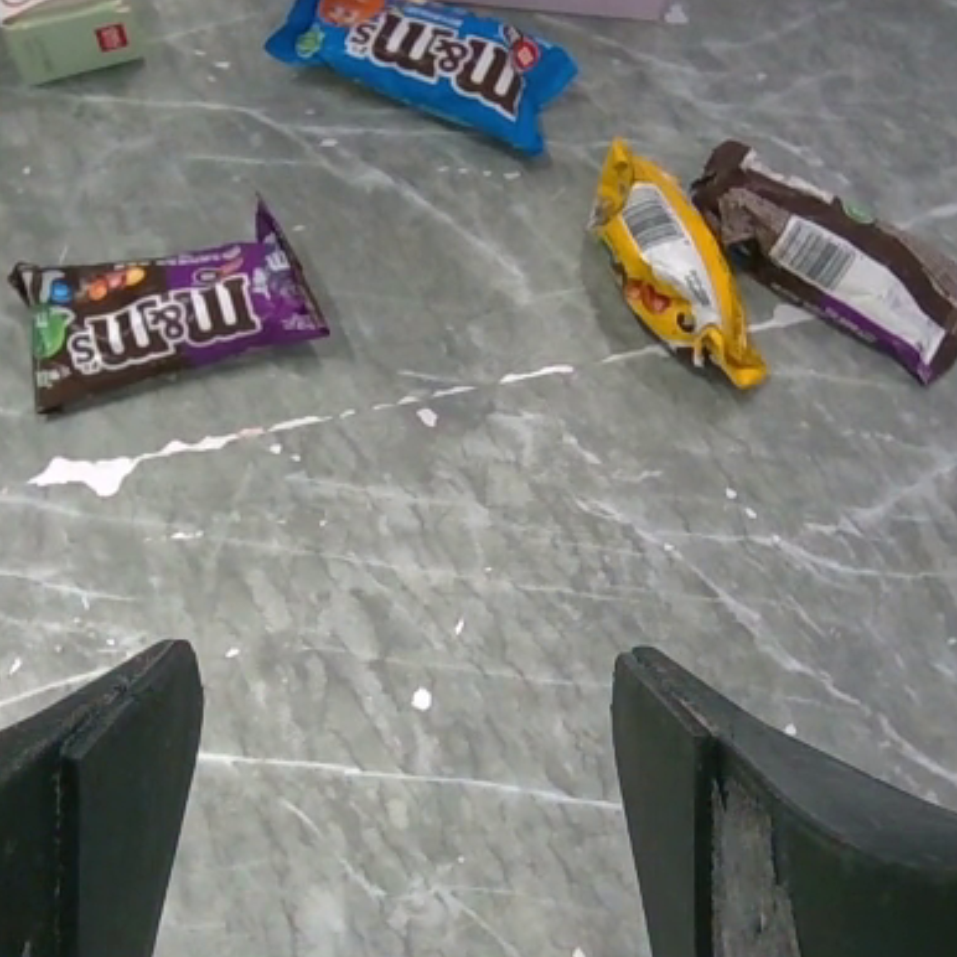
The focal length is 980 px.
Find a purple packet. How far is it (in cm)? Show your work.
Pixel: (130, 323)
Endpoints: (32, 338), (299, 264)
Size in pixels = √((299 − 32)² + (338 − 264)²) = 277 px
Physical size ≈ 10.5 cm
Distance = focal length × physical size ÷ size in pixels = 980 × 10.5 ÷ 277 = 37.1 cm
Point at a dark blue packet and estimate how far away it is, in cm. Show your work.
Pixel: (464, 68)
Endpoints: (296, 2), (544, 104)
Size in pixels = √((544 − 296)² + (104 − 2)²) = 268 px
Physical size ≈ 12.0 cm
Distance = focal length × physical size ÷ size in pixels = 980 × 12.0 ÷ 268 = 43.9 cm
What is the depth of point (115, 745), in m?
0.11
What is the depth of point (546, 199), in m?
0.43
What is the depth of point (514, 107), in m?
0.42
